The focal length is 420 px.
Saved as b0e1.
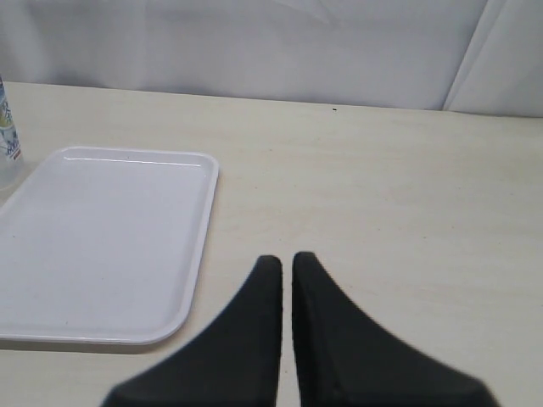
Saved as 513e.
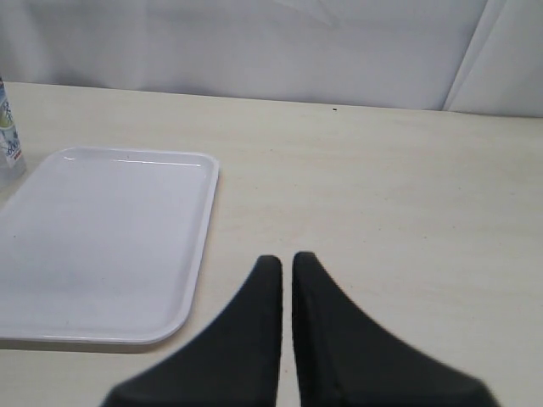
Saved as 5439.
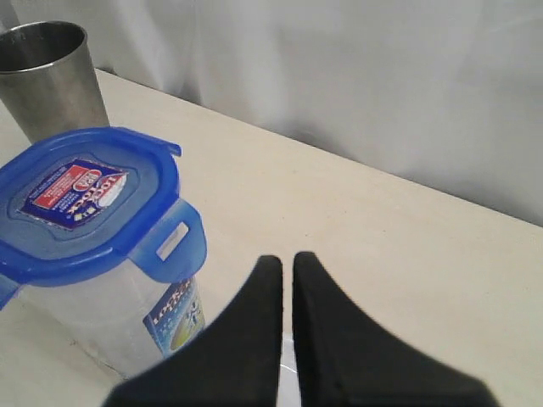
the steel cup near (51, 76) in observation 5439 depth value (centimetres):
34.6
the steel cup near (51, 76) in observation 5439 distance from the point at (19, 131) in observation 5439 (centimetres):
22.4
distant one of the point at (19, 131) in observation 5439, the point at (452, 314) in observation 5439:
point at (19, 131) in observation 5439
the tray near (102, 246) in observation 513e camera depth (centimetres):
38.9
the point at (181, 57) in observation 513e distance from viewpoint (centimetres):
66.4
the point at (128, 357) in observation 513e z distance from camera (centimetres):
29.9
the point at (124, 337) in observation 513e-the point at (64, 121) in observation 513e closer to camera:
point at (124, 337) in observation 513e
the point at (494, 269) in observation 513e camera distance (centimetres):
39.1
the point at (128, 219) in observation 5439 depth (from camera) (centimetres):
17.7
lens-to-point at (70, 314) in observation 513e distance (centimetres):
32.6
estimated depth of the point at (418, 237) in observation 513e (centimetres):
42.2
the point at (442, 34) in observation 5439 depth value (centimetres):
34.5
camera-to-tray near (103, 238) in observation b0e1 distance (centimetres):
39.7
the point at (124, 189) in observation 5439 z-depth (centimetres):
19.0
